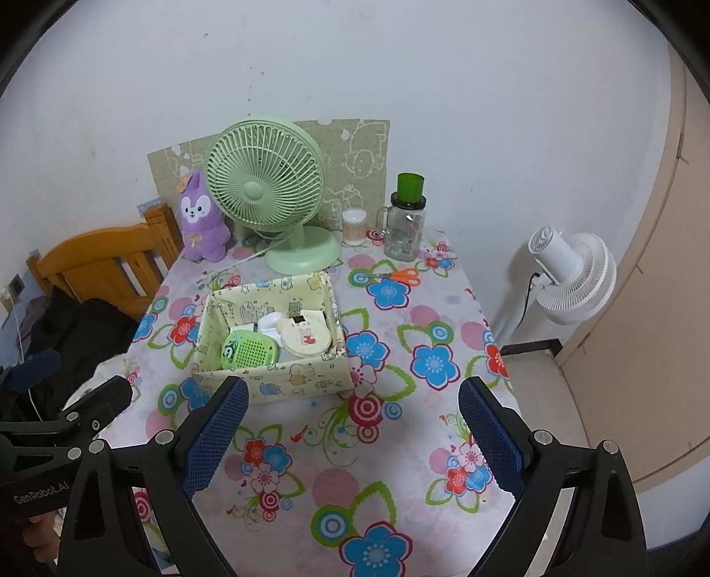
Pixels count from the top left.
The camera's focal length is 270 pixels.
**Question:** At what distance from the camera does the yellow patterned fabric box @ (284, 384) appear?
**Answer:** About 32.8 centimeters

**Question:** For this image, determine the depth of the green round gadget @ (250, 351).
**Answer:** About 36.5 centimeters

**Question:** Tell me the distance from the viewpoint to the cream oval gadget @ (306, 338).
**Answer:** About 38.3 centimeters

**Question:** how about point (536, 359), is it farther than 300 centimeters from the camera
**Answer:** No

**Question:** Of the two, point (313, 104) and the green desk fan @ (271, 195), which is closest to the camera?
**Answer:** The green desk fan @ (271, 195)

